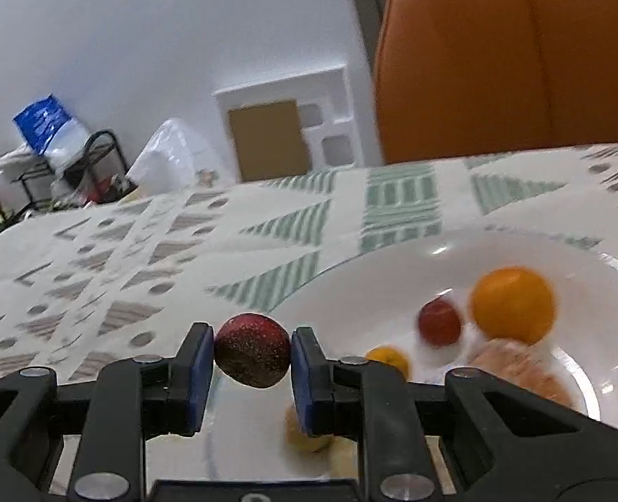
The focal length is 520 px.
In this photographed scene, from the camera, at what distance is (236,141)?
1.75m

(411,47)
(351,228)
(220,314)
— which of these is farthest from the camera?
(411,47)

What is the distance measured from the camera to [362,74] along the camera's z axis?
1.59 meters

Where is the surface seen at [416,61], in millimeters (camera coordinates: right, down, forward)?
(133, -224, 588)

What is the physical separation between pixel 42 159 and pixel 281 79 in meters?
1.01

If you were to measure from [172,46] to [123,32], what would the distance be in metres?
0.20

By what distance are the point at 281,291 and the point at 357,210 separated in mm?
105

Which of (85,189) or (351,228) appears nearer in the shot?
(351,228)

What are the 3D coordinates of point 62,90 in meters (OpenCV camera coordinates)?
(-0.970, -0.629, 1.829)

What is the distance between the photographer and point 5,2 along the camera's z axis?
1.64 meters

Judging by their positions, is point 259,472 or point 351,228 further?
point 351,228

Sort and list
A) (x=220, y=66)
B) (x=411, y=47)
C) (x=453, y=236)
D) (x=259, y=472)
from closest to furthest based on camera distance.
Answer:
1. (x=259, y=472)
2. (x=453, y=236)
3. (x=411, y=47)
4. (x=220, y=66)

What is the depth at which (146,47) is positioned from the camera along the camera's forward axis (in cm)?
167.4

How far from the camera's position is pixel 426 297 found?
0.909 feet

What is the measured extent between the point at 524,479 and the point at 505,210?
31.9 centimetres

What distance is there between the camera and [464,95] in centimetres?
60.5

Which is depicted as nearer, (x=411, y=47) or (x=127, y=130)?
(x=411, y=47)

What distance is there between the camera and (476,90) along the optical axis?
608 millimetres

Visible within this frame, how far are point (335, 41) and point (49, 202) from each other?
1283 mm

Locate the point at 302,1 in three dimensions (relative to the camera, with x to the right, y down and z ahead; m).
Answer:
(-0.009, -0.774, 1.496)

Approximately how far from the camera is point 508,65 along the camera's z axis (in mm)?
609

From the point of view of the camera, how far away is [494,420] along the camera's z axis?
0.08m

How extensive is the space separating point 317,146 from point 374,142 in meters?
0.19
